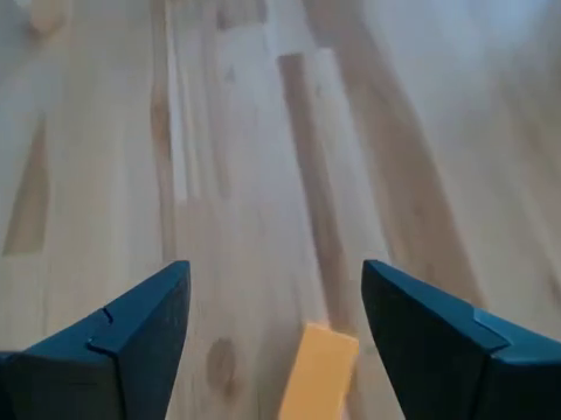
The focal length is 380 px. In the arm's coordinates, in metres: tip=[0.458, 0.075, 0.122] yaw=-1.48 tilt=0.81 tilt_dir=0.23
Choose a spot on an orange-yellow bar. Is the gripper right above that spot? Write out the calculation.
Orange-yellow bar: pixel (318, 368)
Where the gripper would land: (294, 334)
Offset right in the picture ≈ 0.011 m
Offset up in the picture ≈ -0.019 m
Picture right, in the arm's axes = (cos(yaw), sin(yaw)) = (cos(-1.48), sin(-1.48)) = (0.091, -0.996)
Picture up, in the arm's axes = (-sin(yaw), cos(yaw)) = (0.996, 0.091)
Move = offset right × picture right + offset up × picture up = 0.011 × (0.091, -0.996) + (-0.019) × (0.996, 0.091) = (-0.018, -0.013) m
Goal = tip + move = (0.458, 0.075) + (-0.018, -0.013) = (0.440, 0.062) m
Distance to move = √((-0.018)² + (-0.013)²) = 0.022 m
Lined up (within 0.02 m)? 0.022 ≥ 0.02, so no
